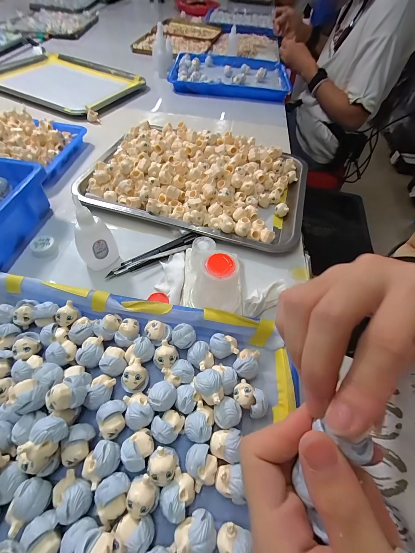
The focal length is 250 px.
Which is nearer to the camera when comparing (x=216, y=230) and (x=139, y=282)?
(x=139, y=282)

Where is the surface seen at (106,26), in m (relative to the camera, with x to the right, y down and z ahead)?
(-0.405, -1.002, 0.993)

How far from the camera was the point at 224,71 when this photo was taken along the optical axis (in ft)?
2.36

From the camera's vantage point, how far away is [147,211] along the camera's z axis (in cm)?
35.8

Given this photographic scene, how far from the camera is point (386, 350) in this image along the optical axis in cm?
10.2

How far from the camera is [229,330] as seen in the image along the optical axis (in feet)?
0.85

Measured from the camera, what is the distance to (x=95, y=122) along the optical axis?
535 mm

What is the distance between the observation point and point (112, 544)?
0.15 meters

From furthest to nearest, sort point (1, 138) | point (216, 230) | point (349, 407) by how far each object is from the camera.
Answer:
point (1, 138), point (216, 230), point (349, 407)

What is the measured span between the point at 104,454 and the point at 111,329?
10.5 centimetres

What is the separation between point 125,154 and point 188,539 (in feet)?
1.55

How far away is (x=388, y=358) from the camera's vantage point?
100 millimetres

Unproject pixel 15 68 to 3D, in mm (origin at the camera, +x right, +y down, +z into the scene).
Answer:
(-486, -528, 629)

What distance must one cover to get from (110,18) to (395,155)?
2.08 metres

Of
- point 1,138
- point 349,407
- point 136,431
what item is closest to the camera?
point 349,407

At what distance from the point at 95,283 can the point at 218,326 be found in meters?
0.16

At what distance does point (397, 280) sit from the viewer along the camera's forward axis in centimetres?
11.6

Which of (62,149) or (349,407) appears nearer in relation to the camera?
(349,407)

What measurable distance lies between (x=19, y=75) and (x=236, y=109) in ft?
1.82

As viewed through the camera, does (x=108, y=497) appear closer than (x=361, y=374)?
No

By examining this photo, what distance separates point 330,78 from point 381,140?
1.60 metres

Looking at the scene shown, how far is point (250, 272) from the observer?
0.33 m

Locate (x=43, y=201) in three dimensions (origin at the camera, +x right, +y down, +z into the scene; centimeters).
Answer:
(-23.8, -10.9, 36.0)
